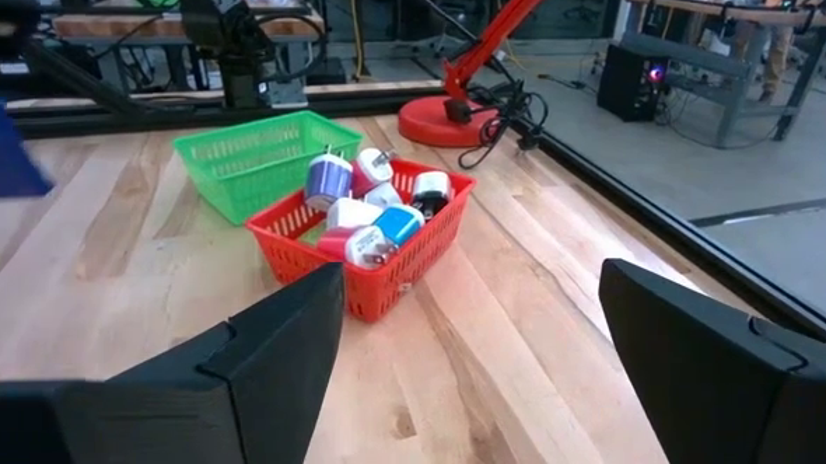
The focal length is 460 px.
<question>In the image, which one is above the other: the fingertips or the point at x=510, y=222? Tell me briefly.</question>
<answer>In the image, the point at x=510, y=222 is above the fingertips.</answer>
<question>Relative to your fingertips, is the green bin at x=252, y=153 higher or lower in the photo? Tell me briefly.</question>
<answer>In the photo, the green bin at x=252, y=153 appears higher than the fingertips.</answer>
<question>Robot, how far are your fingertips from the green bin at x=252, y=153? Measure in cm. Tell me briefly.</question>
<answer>44.4cm away.</answer>
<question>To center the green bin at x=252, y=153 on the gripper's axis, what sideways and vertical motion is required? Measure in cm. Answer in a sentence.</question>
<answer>The gripper should go 21.6cm left and 5.9cm down.</answer>
